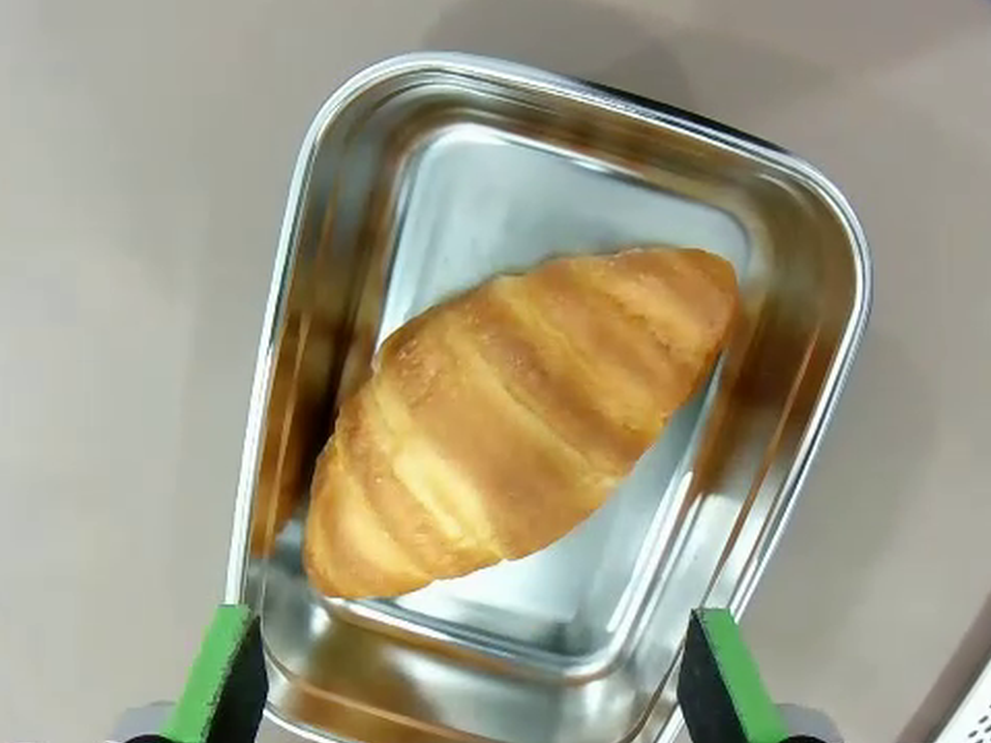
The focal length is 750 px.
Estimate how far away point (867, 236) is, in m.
0.190
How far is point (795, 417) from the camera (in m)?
0.163
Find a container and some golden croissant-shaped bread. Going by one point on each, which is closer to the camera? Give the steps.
Container: pixel (518, 681), depth: about 23.3 cm
Golden croissant-shaped bread: pixel (503, 412), depth: about 17.4 cm
Depths: 17.4 < 23.3
Closer: golden croissant-shaped bread
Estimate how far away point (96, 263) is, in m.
0.223
